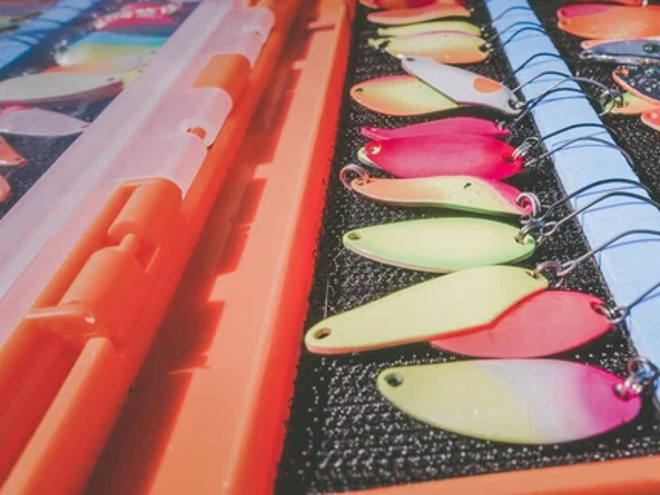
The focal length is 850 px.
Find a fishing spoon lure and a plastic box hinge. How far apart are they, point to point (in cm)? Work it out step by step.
Fishing spoon lure: at (537, 395), depth ~ 11.6 cm
Plastic box hinge: at (117, 269), depth ~ 12.4 cm
Difference across the image ~ 6.3 cm
Depth difference = 12.4 - 11.6 = 0.8 cm
Straight-line distance = sqrt(difference across the image**2 + depth difference**2) = sqrt(6.3**2 + 0.8**2) = 6.4 cm
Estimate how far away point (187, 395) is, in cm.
12.3
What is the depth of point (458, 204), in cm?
15.1
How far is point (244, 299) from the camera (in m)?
0.140
